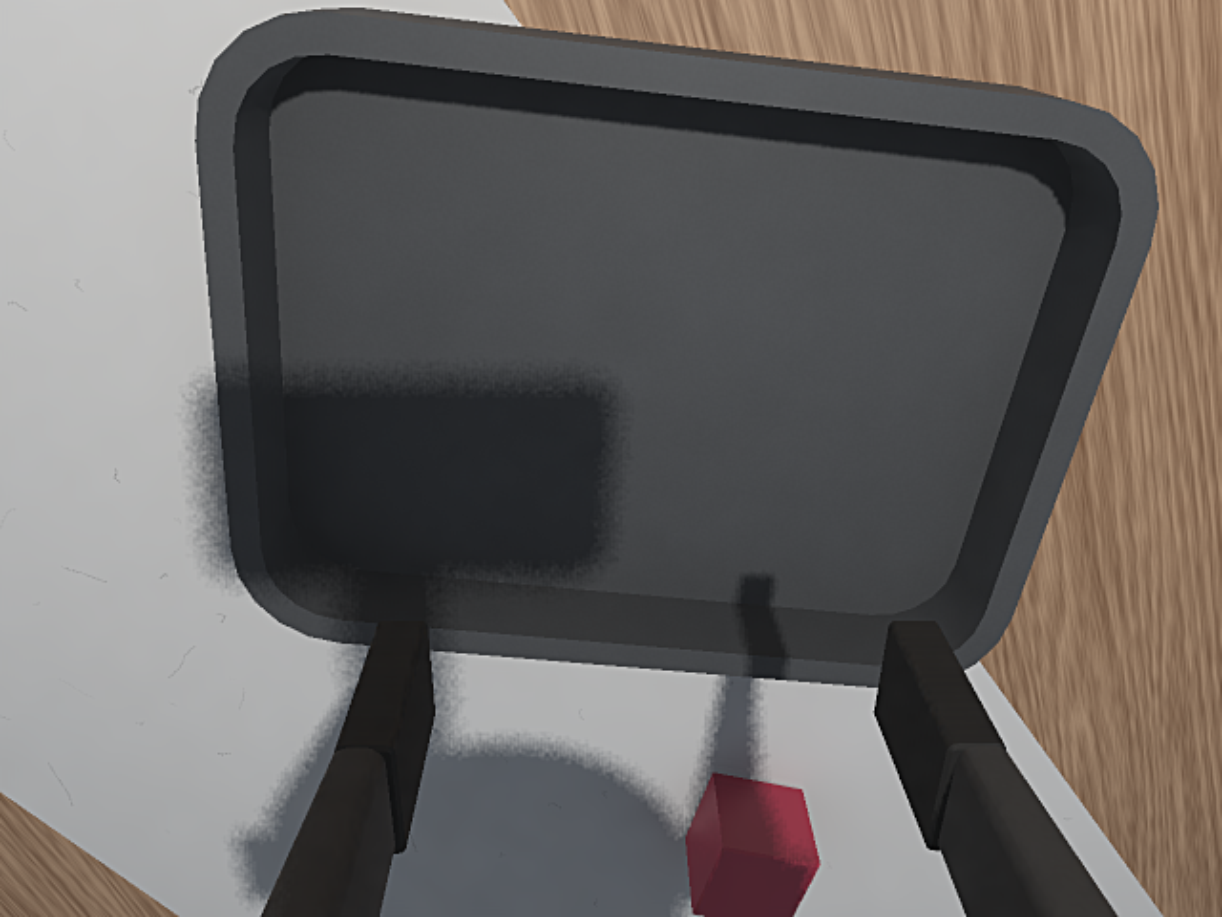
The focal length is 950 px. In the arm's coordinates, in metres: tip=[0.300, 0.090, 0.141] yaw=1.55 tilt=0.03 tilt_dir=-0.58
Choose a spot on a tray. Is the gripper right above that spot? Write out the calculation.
Tray: at (648, 339)
Going straight down, the gripper lands at: (639, 418)
Gap right in the picture: about 0.002 m
Gap up in the picture: about 0.019 m
Picture right, in the arm's axes = (cos(yaw), sin(yaw)) = (cos(1.55), sin(1.55)) = (0.021, 1.000)
Picture up, in the arm's axes = (-sin(yaw), cos(yaw)) = (-1.000, 0.021)
Move = gap right * picture right + gap up * picture up = 0.002 * (0.021, 1.000) + 0.019 * (-1.000, 0.021) = (-0.019, 0.002) m
Target = tip + move = (0.300, 0.090) + (-0.019, 0.002) = (0.281, 0.092) m
Length of the move = sqrt((-0.019)^2 + 0.002^2) = 0.019 m
Lined up (within 0.02 m)? 0.019 < 0.02, so yes
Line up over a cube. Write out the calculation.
Cube: at (749, 849)
Going straight down, the gripper lands at: (639, 418)
Gap right in the picture: about 0.032 m
Gap up in the picture: about -0.113 m
Picture right, in the arm's axes = (cos(yaw), sin(yaw)) = (cos(1.55), sin(1.55)) = (0.021, 1.000)
Picture up, in the arm's axes = (-sin(yaw), cos(yaw)) = (-1.000, 0.021)
Move = gap right * picture right + gap up * picture up = 0.032 * (0.021, 1.000) + (-0.113) * (-1.000, 0.021) = (0.114, 0.030) m
Target = tip + move = (0.300, 0.090) + (0.114, 0.030) = (0.414, 0.120) m
Length of the move = sqrt(0.114^2 + 0.030^2) = 0.118 m
Already lined up (within 0.02 m)? 0.118 >= 0.02, so no
